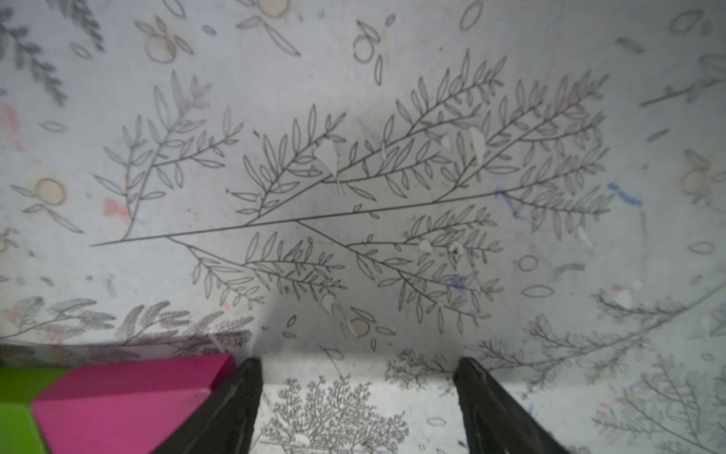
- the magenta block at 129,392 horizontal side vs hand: Left.
